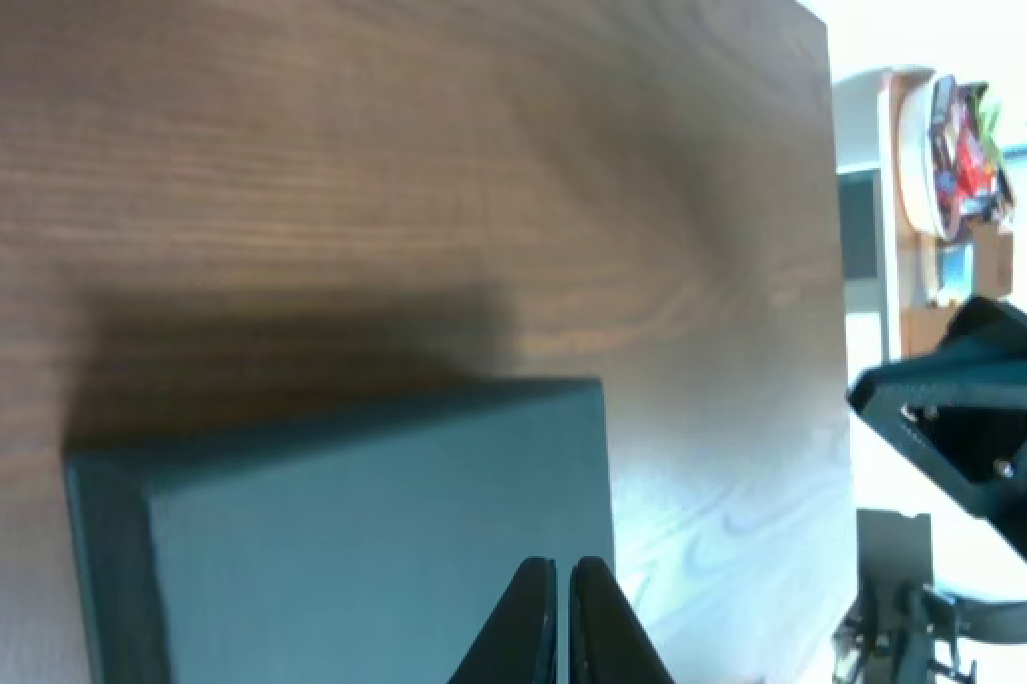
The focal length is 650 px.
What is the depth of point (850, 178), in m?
1.140
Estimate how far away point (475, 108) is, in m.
0.368
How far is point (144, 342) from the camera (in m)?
0.241
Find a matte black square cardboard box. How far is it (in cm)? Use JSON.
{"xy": [304, 549], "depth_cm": 20.2}
